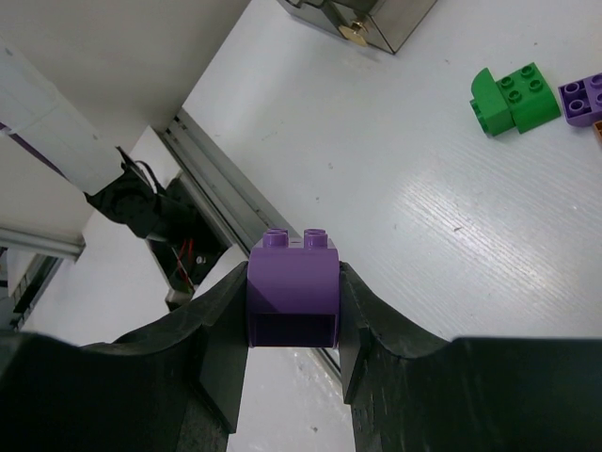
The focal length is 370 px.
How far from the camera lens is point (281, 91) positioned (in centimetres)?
51.8

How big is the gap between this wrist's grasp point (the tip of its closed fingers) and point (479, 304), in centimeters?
20.3

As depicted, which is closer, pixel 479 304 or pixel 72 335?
pixel 479 304

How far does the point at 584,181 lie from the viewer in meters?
0.27

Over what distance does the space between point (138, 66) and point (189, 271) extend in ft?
1.32

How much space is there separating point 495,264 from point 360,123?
21.0 cm

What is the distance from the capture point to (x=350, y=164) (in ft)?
1.34

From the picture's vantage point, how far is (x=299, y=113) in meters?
0.48

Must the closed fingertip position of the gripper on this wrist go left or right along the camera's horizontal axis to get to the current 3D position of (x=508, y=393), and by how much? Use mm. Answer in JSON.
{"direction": "right", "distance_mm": 23}

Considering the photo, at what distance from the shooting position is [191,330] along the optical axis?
0.08 meters

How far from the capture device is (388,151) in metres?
0.38

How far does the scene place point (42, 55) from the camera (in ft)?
1.88

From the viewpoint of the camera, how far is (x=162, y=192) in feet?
1.88

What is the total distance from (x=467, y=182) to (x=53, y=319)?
2.685ft

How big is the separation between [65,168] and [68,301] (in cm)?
46.3

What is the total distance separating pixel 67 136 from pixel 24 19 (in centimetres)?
32.4

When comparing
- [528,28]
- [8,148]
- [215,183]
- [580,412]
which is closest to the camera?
[580,412]

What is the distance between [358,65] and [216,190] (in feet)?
0.86

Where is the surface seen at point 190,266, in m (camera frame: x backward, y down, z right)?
(-0.507, 0.059, -0.163)

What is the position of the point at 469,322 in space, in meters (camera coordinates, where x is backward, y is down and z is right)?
(-0.290, 0.078, 0.127)

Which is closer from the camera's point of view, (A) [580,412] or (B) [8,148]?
(A) [580,412]

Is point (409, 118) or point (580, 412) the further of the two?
point (409, 118)

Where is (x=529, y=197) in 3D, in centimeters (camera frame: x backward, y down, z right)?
(-29.1, -2.1, 17.4)

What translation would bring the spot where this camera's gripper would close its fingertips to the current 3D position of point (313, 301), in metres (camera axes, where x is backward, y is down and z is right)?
(0.026, 0.007, 0.007)

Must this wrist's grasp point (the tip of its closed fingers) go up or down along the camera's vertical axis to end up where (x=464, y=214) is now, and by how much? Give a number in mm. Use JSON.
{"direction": "up", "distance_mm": 27}

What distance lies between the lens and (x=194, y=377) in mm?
73

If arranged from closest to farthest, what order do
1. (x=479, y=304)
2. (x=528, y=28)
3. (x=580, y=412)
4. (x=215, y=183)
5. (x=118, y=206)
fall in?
(x=580, y=412)
(x=479, y=304)
(x=528, y=28)
(x=118, y=206)
(x=215, y=183)
